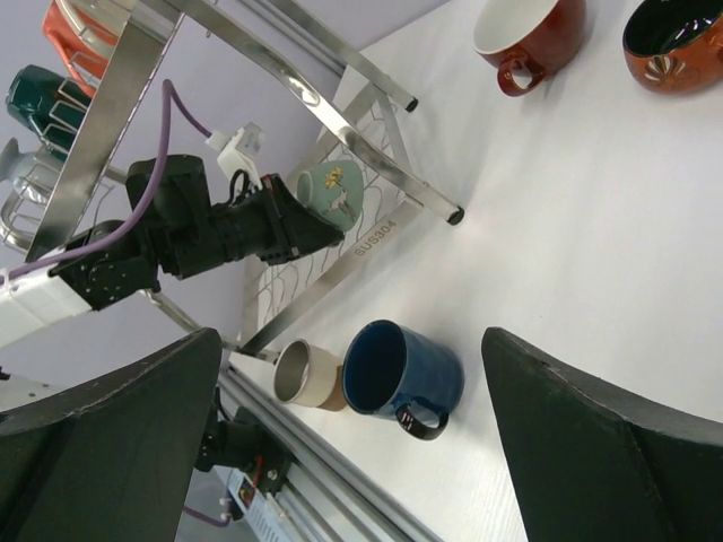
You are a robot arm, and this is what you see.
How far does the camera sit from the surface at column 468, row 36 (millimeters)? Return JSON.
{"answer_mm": 648}
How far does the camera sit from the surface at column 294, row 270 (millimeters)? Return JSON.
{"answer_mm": 700}
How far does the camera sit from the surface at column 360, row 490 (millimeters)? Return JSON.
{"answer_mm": 481}
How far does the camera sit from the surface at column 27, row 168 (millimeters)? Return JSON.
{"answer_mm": 519}
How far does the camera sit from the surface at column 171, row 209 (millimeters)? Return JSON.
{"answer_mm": 412}
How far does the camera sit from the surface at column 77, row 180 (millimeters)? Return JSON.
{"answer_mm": 441}
